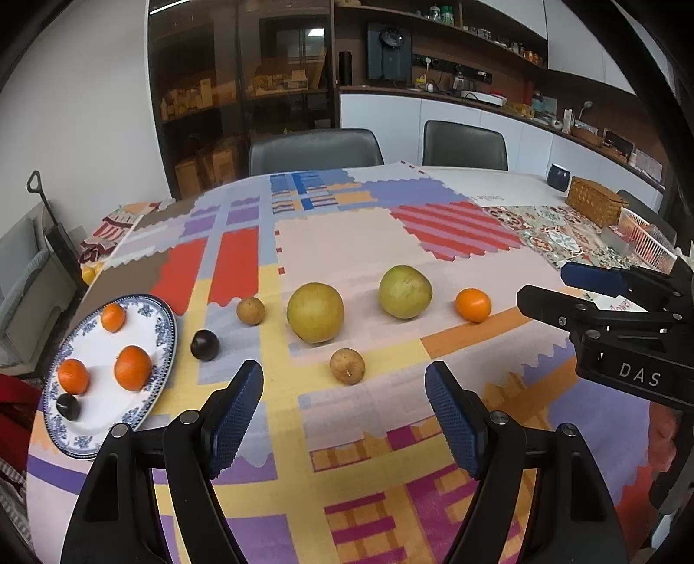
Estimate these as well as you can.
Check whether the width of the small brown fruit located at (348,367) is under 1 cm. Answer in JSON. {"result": false}
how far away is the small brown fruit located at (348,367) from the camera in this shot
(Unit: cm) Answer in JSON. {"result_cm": 19}
